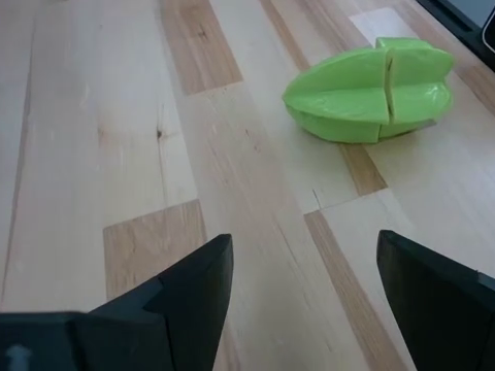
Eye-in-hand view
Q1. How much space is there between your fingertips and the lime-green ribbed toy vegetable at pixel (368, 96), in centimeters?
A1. Close to 8.4 cm.

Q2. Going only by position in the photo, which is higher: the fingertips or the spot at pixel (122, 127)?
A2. The spot at pixel (122, 127) is higher in the photo.

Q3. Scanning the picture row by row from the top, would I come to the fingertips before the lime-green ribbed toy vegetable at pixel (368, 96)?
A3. No.

